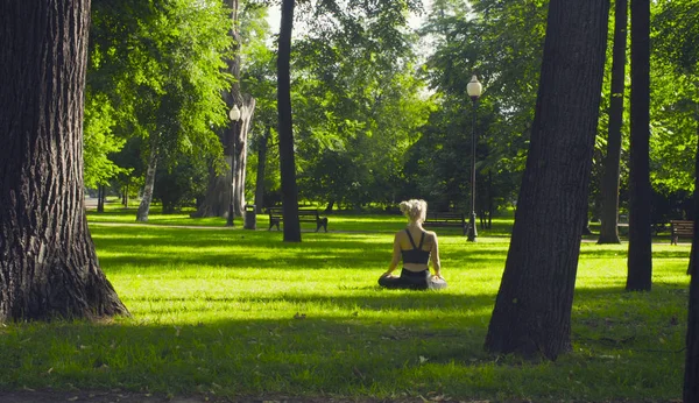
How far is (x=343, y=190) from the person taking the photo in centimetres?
7300

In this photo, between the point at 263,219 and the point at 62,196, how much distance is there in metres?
47.4

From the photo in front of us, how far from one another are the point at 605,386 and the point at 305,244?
19725mm

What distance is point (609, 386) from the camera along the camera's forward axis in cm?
676

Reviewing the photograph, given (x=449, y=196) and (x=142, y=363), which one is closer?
(x=142, y=363)

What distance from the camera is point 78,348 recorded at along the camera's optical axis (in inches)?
301

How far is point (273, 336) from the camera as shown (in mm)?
8586

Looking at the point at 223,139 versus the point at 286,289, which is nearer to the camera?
the point at 286,289

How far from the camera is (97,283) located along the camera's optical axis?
368 inches

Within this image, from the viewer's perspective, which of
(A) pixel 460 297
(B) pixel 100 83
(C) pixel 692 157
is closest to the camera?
(A) pixel 460 297

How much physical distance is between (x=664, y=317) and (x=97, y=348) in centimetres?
671

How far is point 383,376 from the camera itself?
6.88 m

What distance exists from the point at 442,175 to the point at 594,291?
35.3 m

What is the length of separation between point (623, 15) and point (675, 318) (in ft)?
50.2

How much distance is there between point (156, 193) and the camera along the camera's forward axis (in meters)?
69.8

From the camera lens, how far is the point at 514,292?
7.73 metres

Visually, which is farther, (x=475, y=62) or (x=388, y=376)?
(x=475, y=62)

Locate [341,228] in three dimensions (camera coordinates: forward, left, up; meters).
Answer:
(42.50, 0.36, -1.29)

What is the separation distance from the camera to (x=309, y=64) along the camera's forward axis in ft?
87.8

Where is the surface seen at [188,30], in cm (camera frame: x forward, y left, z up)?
(2527, 453, 479)

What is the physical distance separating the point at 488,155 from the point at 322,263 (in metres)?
26.5

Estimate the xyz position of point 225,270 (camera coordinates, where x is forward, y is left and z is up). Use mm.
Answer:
(16469, 2269, -1268)

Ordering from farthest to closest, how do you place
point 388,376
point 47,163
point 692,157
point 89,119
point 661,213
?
point 661,213
point 692,157
point 89,119
point 47,163
point 388,376
